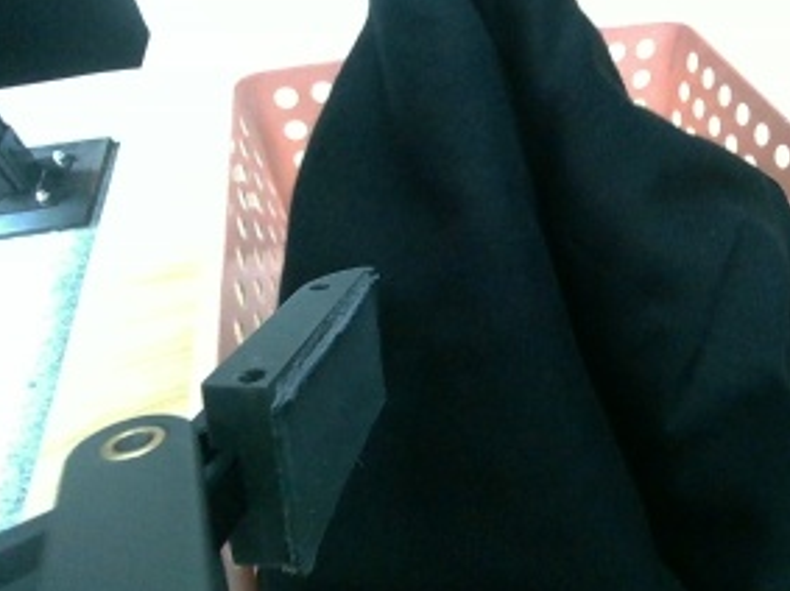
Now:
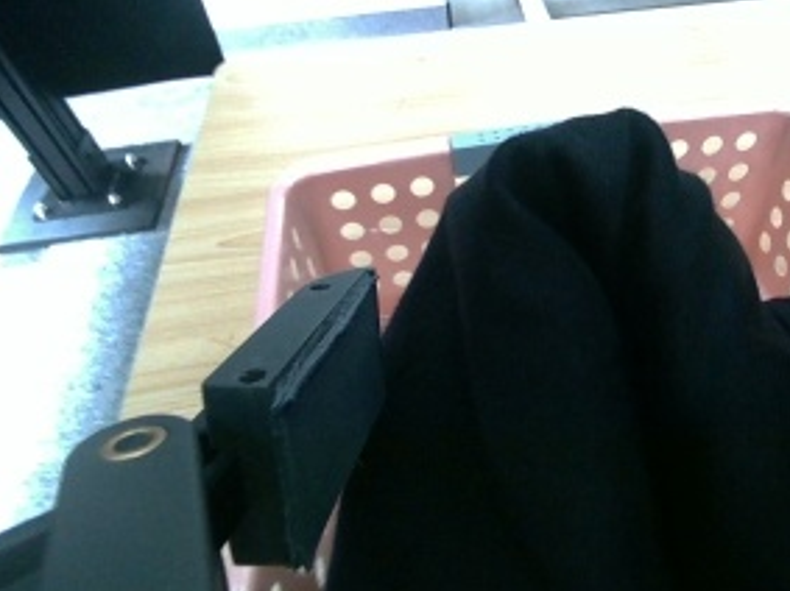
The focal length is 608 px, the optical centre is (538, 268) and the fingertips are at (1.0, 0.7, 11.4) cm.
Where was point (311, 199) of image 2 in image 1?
[255, 94]
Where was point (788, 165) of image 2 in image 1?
[683, 71]
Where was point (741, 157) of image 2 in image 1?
[642, 64]
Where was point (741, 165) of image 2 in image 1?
[642, 71]
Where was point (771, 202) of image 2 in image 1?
[672, 104]
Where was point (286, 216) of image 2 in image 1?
[234, 111]
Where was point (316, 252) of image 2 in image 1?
[263, 148]
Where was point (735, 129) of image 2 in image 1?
[633, 38]
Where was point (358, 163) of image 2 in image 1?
[299, 63]
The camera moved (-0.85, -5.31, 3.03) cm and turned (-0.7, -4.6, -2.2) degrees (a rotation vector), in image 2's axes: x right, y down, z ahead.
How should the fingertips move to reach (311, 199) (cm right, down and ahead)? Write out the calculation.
Same point in image 1: (255, 94)
Lens distortion: small
Corrected for the turn = (255, 94) rotated by (0.7, 4.6, 2.2) degrees = (318, 82)
Disparity in y = 82 - 199 = -117 px
Pixels from centre = 82 - 268 = -186 px
Depth = (focal length · move down - pixels from centre · move ahead) / disparity = (608 · (-5.31) - (-186) · 3.03) / (-117) = (-3228.48 - (-563.58)) / (-117) = -2664.9 / (-117) = 22.8 cm
Right of the camera = (x - centre x) · depth / focal length = (311 - 538) · 22.8 / 608 = -8.5 cm
Down from the camera = (y - centre y) · depth / focal length = (199 - 268) · 22.8 / 608 = -2.6 cm
From the fingertips = (right, down, depth) - fingertips = (-8.5, -2.6, 22.8) - (1.0, 0.7, 11.4) = (-9.5, -3.3, 11.4) cm
Between the fingers? no
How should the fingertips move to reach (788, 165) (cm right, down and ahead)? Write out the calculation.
Same point in image 1: (683, 71)
Lens distortion: small
Corrected for the turn = (683, 71) rotated by (0.7, 4.6, 2.2) degrees = (744, 65)
Disparity in y = 65 - 165 = -100 px
Pixels from centre = 65 - 268 = -203 px
Depth = (focal length · move down - pixels from centre · move ahead) / disparity = (608 · (-5.31) - (-203) · 3.03) / (-100) = (-3228.48 - (-615.09)) / (-100) = -2613.39 / (-100) = 26.1 cm
Right of the camera = (x - centre x) · depth / focal length = (788 - 538) · 26.1 / 608 = 10.7 cm
Down from the camera = (y - centre y) · depth / focal length = (165 - 268) · 26.1 / 608 = -4.4 cm
From the fingertips = (right, down, depth) - fingertips = (10.7, -4.4, 26.1) - (1.0, 0.7, 11.4) = (9.7, -5.1, 14.7) cm
Between the fingers? no
